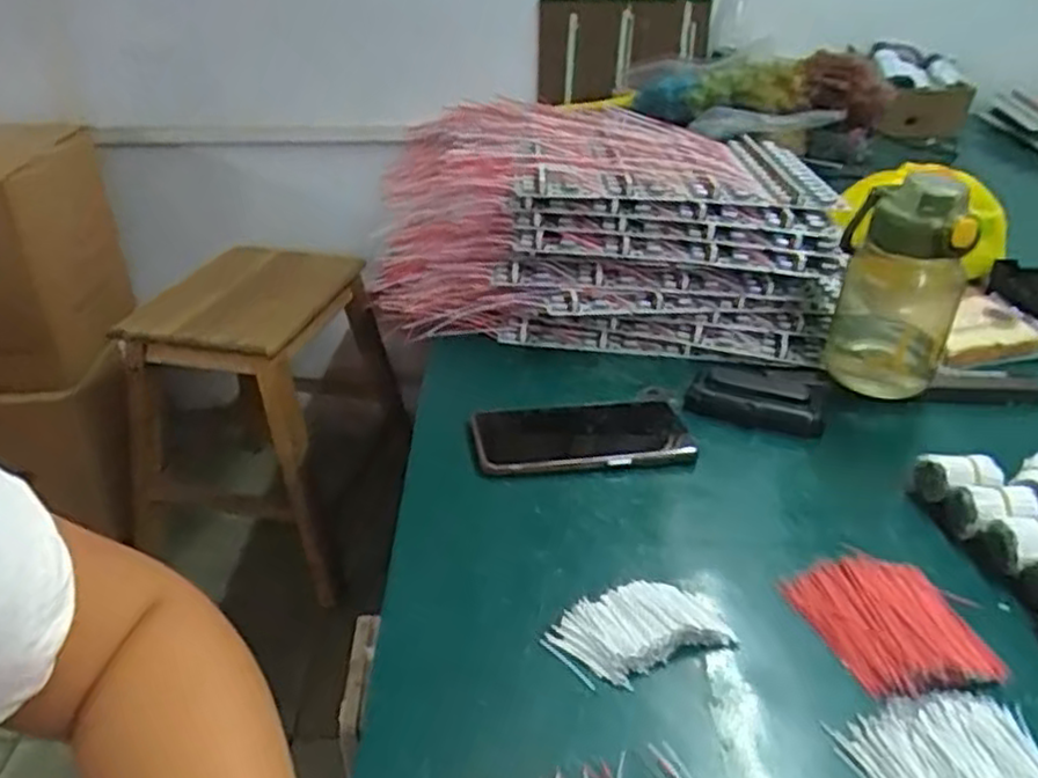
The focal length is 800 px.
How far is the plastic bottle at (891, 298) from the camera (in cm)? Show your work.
Edge pixels: (932, 171), (869, 398)
Real size ≈ 19.3 cm
Size in pixels = √((932 − 869)² + (398 − 171)²) = 236 px
Depth = focal length × real size ÷ size in pixels = 800 × 19.3 ÷ 236 = 65.4 cm
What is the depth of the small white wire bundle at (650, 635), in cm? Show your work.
Edge pixels: (561, 660), (710, 600)
Real size ≈ 9.1 cm
Size in pixels = √((710 − 561)² + (660 − 600)²) = 161 px
Depth = focal length × real size ÷ size in pixels = 800 × 9.1 ÷ 161 = 45.2 cm
